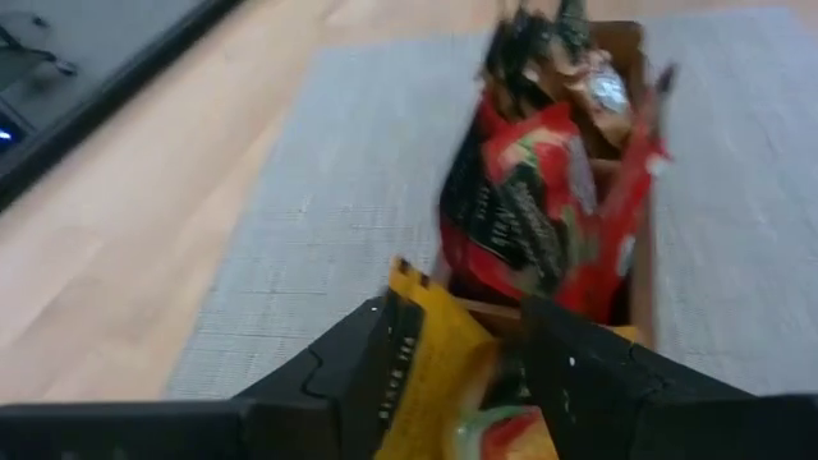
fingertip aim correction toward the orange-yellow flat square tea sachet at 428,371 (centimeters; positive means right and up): [-0.5, -2.3]
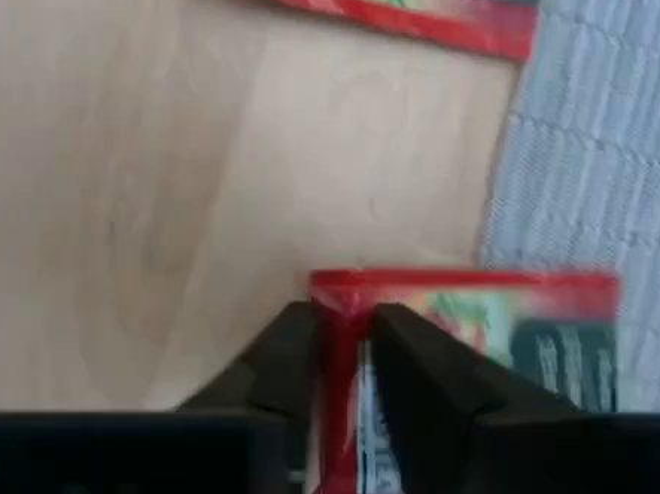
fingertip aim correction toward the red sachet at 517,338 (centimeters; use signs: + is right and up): [+4.1, -0.7]
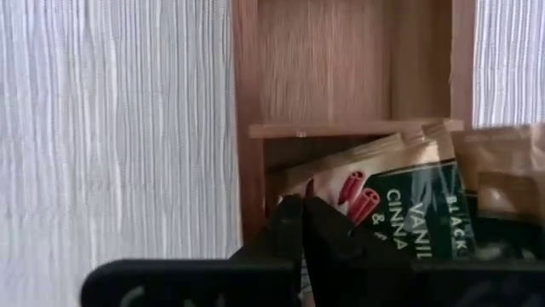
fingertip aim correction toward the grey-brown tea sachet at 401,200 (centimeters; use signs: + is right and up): [+3.4, +0.7]
